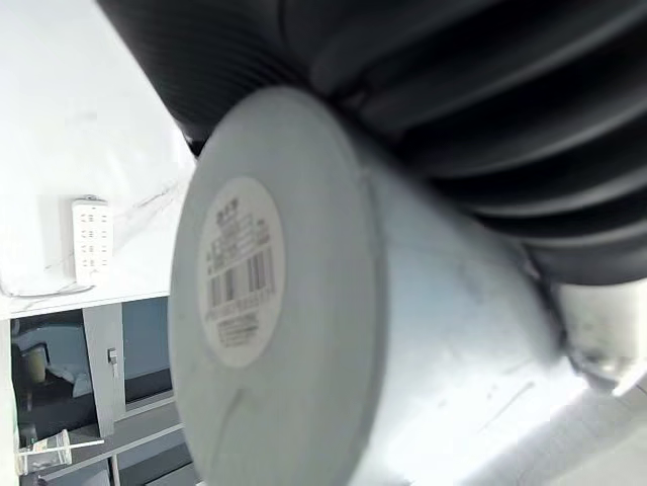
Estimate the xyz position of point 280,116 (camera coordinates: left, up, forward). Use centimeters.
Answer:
(1.1, 2.9, 6.6)

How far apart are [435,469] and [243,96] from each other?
9.5 centimetres

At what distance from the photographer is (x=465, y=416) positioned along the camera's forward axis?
6.3cm

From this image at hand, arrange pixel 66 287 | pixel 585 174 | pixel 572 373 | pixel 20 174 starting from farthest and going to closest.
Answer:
pixel 66 287
pixel 20 174
pixel 572 373
pixel 585 174

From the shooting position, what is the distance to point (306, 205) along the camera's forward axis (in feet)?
0.201

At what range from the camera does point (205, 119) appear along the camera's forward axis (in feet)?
0.276

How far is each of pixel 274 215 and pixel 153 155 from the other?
2.310 ft

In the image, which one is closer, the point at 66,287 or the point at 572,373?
the point at 572,373

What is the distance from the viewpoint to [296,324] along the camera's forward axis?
0.062 metres

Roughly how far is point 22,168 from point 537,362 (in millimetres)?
774

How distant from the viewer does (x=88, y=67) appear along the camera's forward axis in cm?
49.5

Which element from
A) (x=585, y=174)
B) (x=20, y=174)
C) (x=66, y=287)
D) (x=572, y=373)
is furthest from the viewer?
(x=66, y=287)

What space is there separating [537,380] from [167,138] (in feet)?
2.394

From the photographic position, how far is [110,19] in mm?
72

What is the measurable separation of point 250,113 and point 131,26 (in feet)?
0.101

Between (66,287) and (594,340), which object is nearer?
(594,340)

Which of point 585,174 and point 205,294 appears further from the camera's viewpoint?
point 205,294

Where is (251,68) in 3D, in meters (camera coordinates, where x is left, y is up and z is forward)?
(0.018, 0.040, 0.068)

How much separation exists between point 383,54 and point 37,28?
0.649 metres

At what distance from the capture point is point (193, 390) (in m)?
0.083

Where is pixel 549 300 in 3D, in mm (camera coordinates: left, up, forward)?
(-52, -12, 72)

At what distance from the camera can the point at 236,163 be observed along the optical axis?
0.248ft

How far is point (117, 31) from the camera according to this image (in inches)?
2.97
